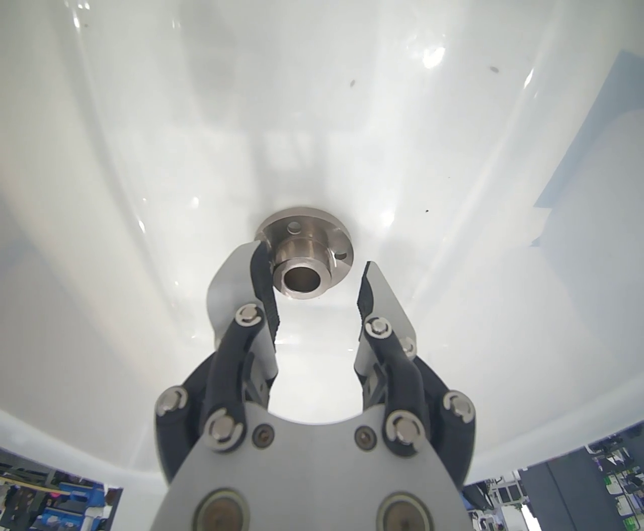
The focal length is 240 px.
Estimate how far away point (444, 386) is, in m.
0.077
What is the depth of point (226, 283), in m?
0.100
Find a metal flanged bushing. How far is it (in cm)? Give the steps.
Pixel: (304, 256)
Edge pixels: (290, 208), (325, 291)
Size in the image = √((325 - 290)² + (291 - 208)²) = 90 px
Actual size ≈ 4.8 cm
Distance = focal length × actual size / size in the image = 240 × 4.8 / 90 = 12.8 cm
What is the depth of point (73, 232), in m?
0.130
